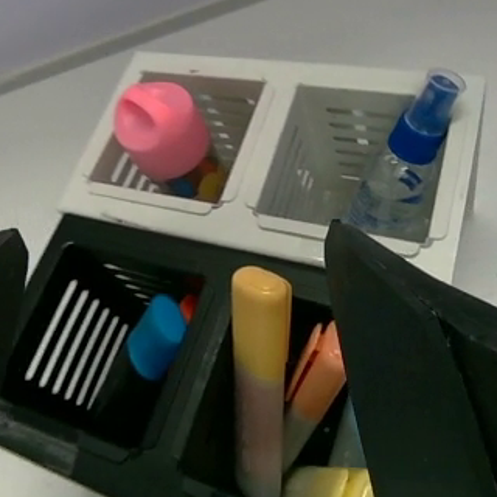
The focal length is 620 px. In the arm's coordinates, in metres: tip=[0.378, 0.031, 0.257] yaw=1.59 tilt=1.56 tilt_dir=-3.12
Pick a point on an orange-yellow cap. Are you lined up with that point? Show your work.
Orange-yellow cap: at (260, 292)
Where the gripper would land, going straight down: (280, 397)
Error right in the image ≈ 0.002 m
Error up in the image ≈ 0.026 m
Image right, in the arm's axes = (cos(yaw), sin(yaw)) = (cos(1.59), sin(1.59)) = (-0.019, 1.000)
Image up, in the arm's axes = (-sin(yaw), cos(yaw)) = (-1.000, -0.019)
Move = error right × image right + error up × image up = 0.002 × (-0.019, 1.000) + 0.026 × (-1.000, -0.019) = (-0.026, 0.002) m
New position = tip + move = (0.378, 0.031) + (-0.026, 0.002) = (0.352, 0.033) m
Distance to move = √((-0.026)² + 0.002²) = 0.026 m
Lined up (within 0.02 m)? 0.026 ≥ 0.02, so no
